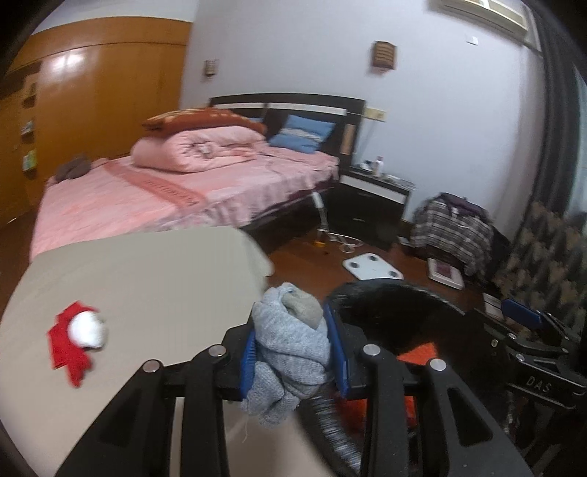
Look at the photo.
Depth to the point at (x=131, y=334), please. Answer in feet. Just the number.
0.7
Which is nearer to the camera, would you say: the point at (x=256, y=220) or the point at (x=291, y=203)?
point at (x=256, y=220)
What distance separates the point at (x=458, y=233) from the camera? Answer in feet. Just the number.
4.0
